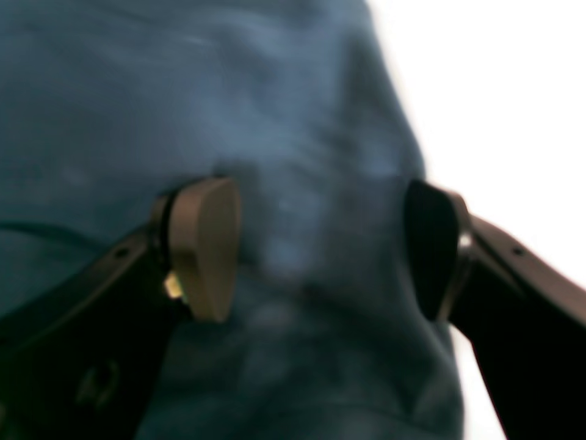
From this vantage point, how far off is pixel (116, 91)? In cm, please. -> 11.9 cm
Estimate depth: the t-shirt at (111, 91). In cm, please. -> 11.9 cm
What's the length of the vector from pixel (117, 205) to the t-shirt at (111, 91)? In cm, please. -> 3.9 cm
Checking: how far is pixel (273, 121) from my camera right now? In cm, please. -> 11.4 cm
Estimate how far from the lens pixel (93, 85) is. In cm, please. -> 11.9 cm
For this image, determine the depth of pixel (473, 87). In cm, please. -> 12.5 cm
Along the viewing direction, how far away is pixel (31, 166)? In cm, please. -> 11.9 cm
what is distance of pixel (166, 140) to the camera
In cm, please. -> 11.8 cm
